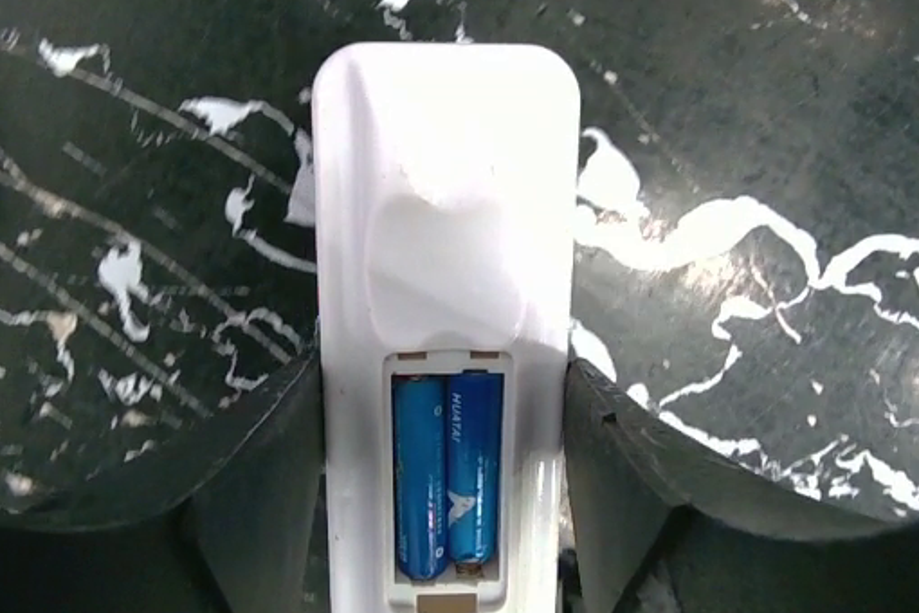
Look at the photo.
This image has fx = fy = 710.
Looking down the gripper's axis, the fingertips are behind the white remote control at 447,164 by 0.6 in.
The batteries at 424,471 is located 0.9 in from the end effector's fingertips.
